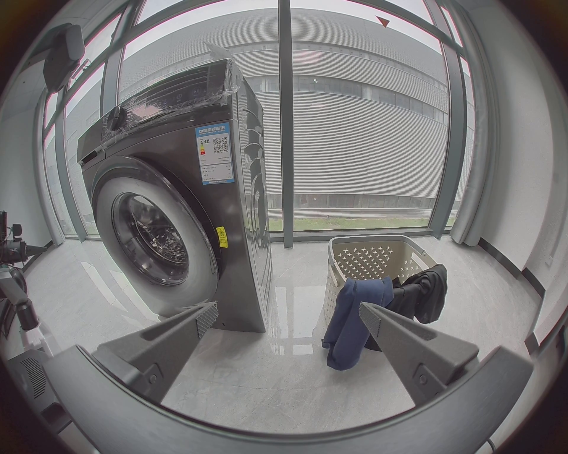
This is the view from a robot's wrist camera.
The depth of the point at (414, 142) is 90.4 cm.
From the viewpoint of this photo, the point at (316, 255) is 104.3 cm away.
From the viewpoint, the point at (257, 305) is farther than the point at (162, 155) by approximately 21.2 cm.
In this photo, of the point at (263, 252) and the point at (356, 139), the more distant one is the point at (356, 139).
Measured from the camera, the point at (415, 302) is 35.1 cm away.
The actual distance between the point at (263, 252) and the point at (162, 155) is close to 42.5 cm.
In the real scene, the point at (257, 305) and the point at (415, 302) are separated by 49.6 cm, point to point.
